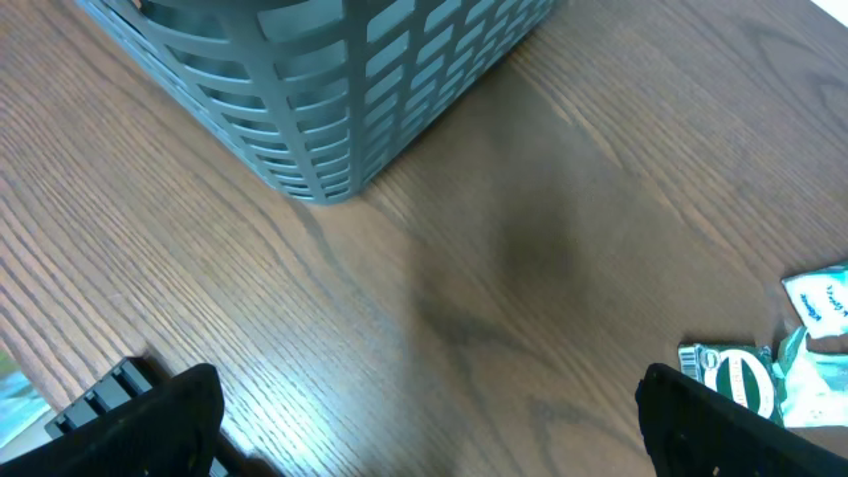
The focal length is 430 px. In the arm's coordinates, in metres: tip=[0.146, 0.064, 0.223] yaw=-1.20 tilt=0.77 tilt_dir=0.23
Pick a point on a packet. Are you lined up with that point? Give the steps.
Packet: pixel (732, 369)
Spot straight below the gripper: (382, 380)
Gap right in the picture ≈ 0.266 m
Gap up in the picture ≈ 0.008 m
Picture right, in the arm's axes = (cos(yaw), sin(yaw)) = (cos(-1.20), sin(-1.20)) = (0.362, -0.932)
Picture up, in the arm's axes = (-sin(yaw), cos(yaw)) = (0.932, 0.362)
Move = gap right × picture right + gap up × picture up = 0.266 × (0.362, -0.932) + 0.008 × (0.932, 0.362) = (0.104, -0.245) m
New position = tip + move = (0.146, 0.064) + (0.104, -0.245) = (0.250, -0.181) m
Length of the move = √(0.104² + (-0.245)²) = 0.266 m
Lined up (within 0.02 m)? 0.266 ≥ 0.02, so no
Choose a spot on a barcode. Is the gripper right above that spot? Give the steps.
Barcode: pixel (687, 355)
Spot straight below the gripper: (382, 380)
Gap right in the picture ≈ 0.239 m
Gap up in the picture ≈ 0.019 m
Picture right, in the arm's axes = (cos(yaw), sin(yaw)) = (cos(-1.20), sin(-1.20)) = (0.362, -0.932)
Picture up, in the arm's axes = (-sin(yaw), cos(yaw)) = (0.932, 0.362)
Move = gap right × picture right + gap up × picture up = 0.239 × (0.362, -0.932) + 0.019 × (0.932, 0.362) = (0.104, -0.216) m
New position = tip + move = (0.146, 0.064) + (0.104, -0.216) = (0.250, -0.152) m
Length of the move = √(0.104² + (-0.216)²) = 0.240 m
Lined up (within 0.02 m)? 0.240 ≥ 0.02, so no
